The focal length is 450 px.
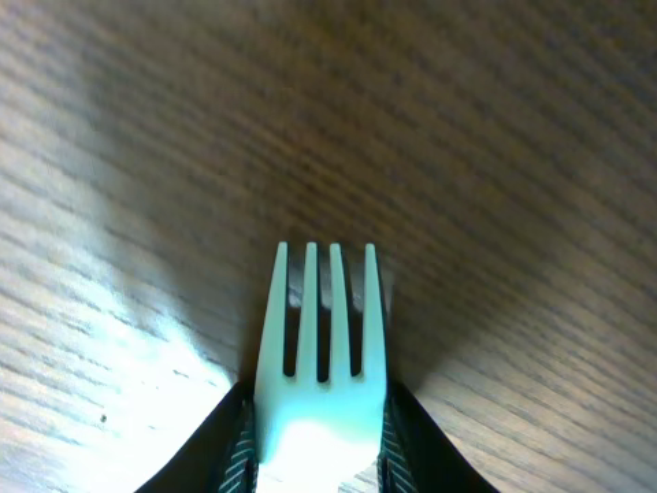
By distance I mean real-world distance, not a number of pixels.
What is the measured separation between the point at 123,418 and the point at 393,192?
76 mm

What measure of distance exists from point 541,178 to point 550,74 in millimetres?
17

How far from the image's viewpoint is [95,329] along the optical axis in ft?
0.283

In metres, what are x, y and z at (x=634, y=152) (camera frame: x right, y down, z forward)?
(0.051, -0.016, 0.076)

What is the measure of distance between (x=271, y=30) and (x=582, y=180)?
2.25 inches

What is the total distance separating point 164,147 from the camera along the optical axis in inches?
2.83

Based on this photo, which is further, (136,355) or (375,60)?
(136,355)

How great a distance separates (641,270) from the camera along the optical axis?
0.085 metres

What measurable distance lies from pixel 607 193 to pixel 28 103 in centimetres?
9.7

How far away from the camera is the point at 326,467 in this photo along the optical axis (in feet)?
0.288

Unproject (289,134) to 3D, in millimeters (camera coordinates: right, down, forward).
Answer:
(-6, -18, 72)

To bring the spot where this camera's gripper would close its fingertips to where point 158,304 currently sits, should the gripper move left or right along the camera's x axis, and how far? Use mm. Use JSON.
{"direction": "left", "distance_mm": 29}

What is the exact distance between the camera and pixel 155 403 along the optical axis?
95 mm

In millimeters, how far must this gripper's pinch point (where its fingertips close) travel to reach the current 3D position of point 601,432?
68

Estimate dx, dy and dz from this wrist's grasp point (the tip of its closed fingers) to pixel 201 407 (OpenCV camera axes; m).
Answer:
(-0.023, 0.001, 0.001)

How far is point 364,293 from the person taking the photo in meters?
0.082

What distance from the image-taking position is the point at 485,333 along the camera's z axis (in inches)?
3.56

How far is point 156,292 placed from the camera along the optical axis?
8.3 centimetres

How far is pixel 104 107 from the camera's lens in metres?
0.069

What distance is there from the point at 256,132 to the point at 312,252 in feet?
0.074

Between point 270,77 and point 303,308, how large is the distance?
0.040 meters

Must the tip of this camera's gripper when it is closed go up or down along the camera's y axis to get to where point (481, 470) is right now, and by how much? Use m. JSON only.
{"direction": "down", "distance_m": 0.020}

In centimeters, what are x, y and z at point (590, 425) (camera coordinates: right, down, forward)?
(6.0, 4.1, 10.3)

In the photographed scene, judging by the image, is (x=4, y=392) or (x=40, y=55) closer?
(x=40, y=55)
